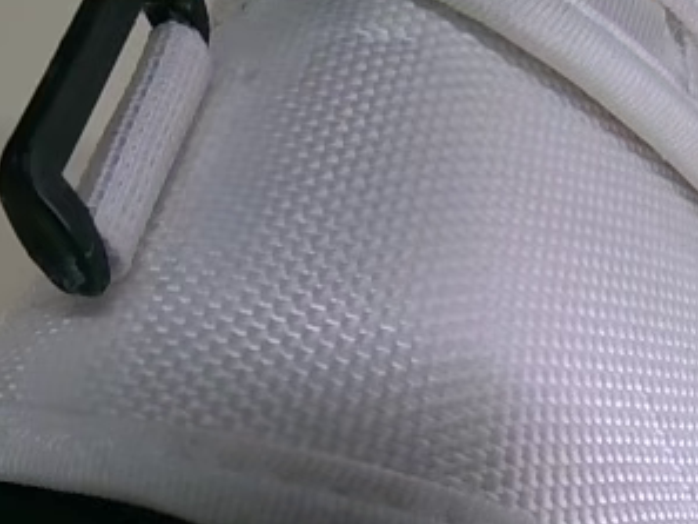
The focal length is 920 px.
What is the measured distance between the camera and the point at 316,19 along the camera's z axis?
0.275 ft

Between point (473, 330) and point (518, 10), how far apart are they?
0.031 m

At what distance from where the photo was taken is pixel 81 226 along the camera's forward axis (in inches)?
2.63

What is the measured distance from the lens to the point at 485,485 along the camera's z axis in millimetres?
64

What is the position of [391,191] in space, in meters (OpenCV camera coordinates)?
(0.003, -0.005, 0.074)

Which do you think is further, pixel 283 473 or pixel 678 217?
pixel 678 217

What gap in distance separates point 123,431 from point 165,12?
38mm

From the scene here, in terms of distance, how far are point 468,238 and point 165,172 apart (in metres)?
0.025

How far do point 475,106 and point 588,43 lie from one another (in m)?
0.014

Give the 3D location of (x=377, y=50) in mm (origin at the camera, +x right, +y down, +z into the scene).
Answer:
(2, -18, 81)

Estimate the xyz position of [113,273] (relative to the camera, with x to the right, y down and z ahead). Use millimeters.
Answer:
(-18, 1, 70)

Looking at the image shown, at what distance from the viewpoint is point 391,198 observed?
7.3 cm

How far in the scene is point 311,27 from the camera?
8.4cm

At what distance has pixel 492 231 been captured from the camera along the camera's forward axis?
7.5 centimetres

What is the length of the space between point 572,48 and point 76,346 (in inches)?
1.98

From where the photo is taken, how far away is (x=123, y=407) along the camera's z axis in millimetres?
64

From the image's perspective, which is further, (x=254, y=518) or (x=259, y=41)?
(x=259, y=41)

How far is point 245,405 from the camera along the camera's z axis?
64 mm

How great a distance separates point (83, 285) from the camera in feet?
0.224
